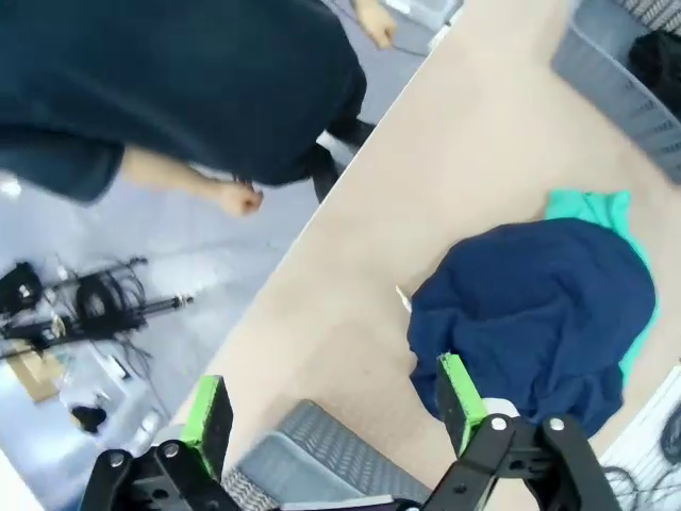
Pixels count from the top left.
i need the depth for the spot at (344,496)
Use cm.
Around 53.8 cm
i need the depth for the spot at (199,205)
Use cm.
Around 151.4 cm
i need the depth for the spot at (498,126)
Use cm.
Around 46.1 cm
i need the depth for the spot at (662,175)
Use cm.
Around 41.0 cm
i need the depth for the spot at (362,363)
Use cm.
Around 52.1 cm
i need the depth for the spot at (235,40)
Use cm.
Around 37.3 cm
